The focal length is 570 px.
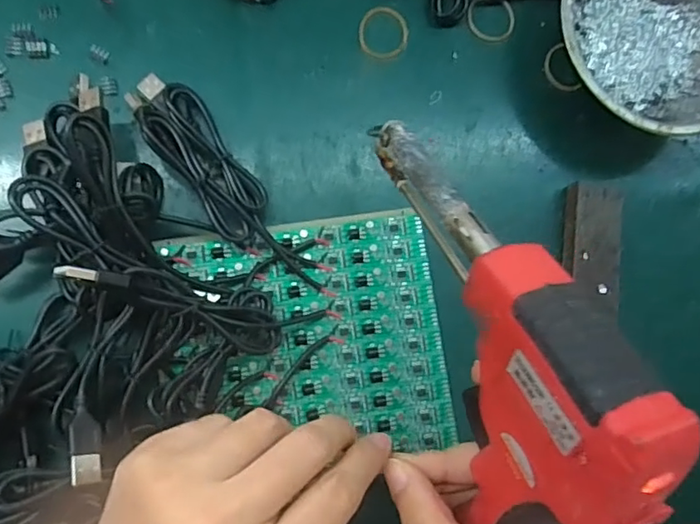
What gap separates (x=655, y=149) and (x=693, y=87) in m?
0.043

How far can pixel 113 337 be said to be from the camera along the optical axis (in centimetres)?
27.5

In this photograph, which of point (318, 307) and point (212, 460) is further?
point (318, 307)

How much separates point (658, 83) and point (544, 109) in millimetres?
73

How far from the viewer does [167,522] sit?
17.1 centimetres

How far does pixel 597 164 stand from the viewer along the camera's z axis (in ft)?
1.153

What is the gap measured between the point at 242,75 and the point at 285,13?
0.046 meters

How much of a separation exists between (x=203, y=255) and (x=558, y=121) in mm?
229

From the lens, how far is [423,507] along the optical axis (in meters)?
0.216

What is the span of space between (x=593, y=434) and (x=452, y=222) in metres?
0.091

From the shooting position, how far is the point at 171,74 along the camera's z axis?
0.318 m

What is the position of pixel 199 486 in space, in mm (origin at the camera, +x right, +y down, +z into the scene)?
(-48, 72, 182)

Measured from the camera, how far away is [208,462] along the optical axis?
0.630 ft

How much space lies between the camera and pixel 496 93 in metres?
0.346

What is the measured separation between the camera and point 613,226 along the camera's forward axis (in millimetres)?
327

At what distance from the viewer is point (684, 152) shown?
35.7cm

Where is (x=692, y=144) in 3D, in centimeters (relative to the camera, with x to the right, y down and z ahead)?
(21.8, -7.4, 35.6)

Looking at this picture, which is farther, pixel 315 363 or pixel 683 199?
pixel 683 199

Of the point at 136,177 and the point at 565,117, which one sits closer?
the point at 136,177

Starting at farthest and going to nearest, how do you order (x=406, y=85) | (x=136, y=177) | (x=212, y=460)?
(x=406, y=85) → (x=136, y=177) → (x=212, y=460)

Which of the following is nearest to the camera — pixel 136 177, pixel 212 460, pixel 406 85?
pixel 212 460

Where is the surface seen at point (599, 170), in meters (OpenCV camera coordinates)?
(0.156, -0.057, 0.352)

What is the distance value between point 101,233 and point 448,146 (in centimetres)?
19.5
